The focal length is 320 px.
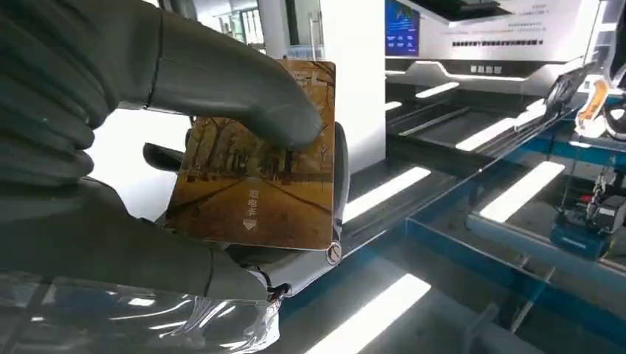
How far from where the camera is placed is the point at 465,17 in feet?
3.778

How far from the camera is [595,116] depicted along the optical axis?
1.759 m

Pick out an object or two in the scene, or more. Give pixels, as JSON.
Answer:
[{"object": "card", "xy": [258, 173]}]
